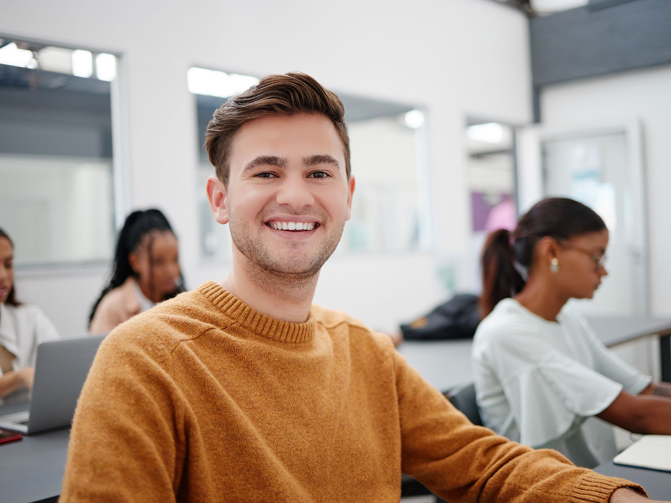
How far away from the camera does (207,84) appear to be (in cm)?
376

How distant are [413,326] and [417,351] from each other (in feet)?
1.16

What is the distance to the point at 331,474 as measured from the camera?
3.33 feet

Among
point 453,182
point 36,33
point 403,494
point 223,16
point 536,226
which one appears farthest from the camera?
point 453,182

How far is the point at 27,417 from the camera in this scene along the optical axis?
1.77 meters

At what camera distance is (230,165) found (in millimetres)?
1060

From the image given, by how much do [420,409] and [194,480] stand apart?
0.51 m

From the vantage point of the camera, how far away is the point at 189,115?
11.7ft

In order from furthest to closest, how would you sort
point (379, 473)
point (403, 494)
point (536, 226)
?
point (536, 226)
point (403, 494)
point (379, 473)

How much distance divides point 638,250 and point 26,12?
15.5 ft

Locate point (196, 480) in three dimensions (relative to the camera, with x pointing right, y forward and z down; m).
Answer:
(-0.19, 0.85, 0.32)

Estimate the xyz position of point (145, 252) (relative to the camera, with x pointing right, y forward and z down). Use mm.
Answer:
(-812, 2642, 3)

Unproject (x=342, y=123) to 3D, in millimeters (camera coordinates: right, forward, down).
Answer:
(12, 1140, -236)

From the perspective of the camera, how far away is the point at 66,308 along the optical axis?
313cm

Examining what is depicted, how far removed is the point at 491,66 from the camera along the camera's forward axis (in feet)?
18.2

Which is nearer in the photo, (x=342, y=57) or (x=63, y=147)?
(x=63, y=147)

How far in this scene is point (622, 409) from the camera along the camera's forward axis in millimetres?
1421

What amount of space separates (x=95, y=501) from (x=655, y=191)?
5386mm

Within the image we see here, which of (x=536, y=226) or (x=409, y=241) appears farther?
(x=409, y=241)

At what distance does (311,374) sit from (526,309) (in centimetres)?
91

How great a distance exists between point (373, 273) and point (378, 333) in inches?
132

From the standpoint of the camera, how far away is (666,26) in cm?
472

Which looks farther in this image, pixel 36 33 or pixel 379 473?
pixel 36 33
